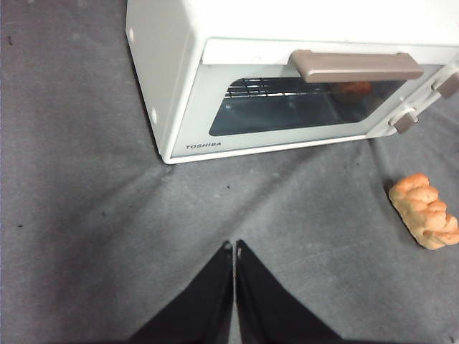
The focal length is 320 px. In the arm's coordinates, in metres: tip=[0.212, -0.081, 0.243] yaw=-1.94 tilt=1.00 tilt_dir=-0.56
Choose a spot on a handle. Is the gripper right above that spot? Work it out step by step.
Handle: pixel (318, 67)
Going straight down, the gripper lands at: (168, 339)
Offset right in the picture ≈ 0.073 m
Offset up in the picture ≈ 0.166 m
Picture right, in the arm's axes = (cos(yaw), sin(yaw)) = (cos(-1.94), sin(-1.94)) = (-0.361, -0.933)
Picture up, in the arm's axes = (-sin(yaw), cos(yaw)) = (0.933, -0.361)
Move = offset right * picture right + offset up * picture up = 0.073 * (-0.361, -0.933) + 0.166 * (0.933, -0.361) = (0.129, -0.128) m
Goal = tip + move = (0.212, -0.081) + (0.129, -0.128) = (0.341, -0.209) m
Length of the move = sqrt(0.129^2 + (-0.128)^2) = 0.182 m
Lined up (within 0.02 m)? 0.182 >= 0.02, so no
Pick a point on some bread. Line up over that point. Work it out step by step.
Bread: pixel (434, 228)
Going straight down, the gripper lands at: (168, 339)
Offset right in the picture ≈ 0.320 m
Offset up in the picture ≈ 0.135 m
Picture right, in the arm's axes = (cos(yaw), sin(yaw)) = (cos(-1.94), sin(-1.94)) = (-0.361, -0.933)
Picture up, in the arm's axes = (-sin(yaw), cos(yaw)) = (0.933, -0.361)
Move = offset right * picture right + offset up * picture up = 0.320 * (-0.361, -0.933) + 0.135 * (0.933, -0.361) = (0.010, -0.347) m
Goal = tip + move = (0.212, -0.081) + (0.010, -0.347) = (0.222, -0.428) m
Length of the move = sqrt(0.010^2 + (-0.347)^2) = 0.347 m
Already lined up (within 0.02 m)? 0.347 >= 0.02, so no
